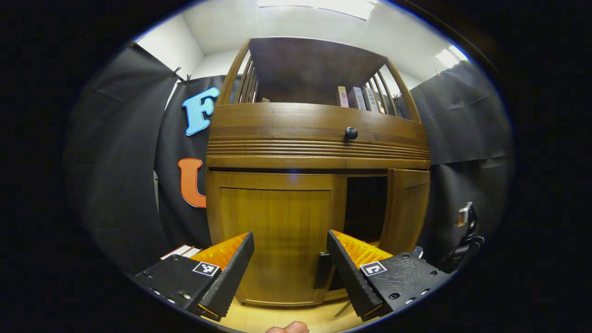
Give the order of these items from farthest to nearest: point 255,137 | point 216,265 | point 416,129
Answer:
point 416,129 → point 255,137 → point 216,265

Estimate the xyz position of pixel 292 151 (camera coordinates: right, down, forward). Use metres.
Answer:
(-0.003, -0.031, 0.244)

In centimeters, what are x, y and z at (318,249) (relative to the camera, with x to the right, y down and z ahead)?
(4.8, 18.6, 25.4)

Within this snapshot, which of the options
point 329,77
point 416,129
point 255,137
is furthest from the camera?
point 329,77

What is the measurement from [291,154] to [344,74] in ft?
2.059

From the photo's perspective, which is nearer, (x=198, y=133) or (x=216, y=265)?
(x=216, y=265)

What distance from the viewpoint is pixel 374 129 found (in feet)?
0.873

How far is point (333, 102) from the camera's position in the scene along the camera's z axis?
0.703 meters

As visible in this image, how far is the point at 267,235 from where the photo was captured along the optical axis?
242 mm

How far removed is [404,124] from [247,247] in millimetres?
415

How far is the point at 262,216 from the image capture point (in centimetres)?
24.0

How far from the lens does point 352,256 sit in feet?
0.284

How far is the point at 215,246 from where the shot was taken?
9.9cm

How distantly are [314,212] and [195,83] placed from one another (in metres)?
1.076

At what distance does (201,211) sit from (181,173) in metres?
0.239

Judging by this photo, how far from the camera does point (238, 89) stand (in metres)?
0.379

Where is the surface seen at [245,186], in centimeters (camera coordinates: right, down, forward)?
(-8.2, 3.5, 23.4)

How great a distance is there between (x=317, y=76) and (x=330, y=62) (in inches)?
4.52

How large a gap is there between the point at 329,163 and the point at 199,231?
0.760 meters

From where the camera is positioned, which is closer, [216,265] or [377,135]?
[216,265]

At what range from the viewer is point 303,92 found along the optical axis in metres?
0.682

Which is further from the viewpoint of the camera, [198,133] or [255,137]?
[198,133]

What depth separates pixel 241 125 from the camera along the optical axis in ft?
0.788
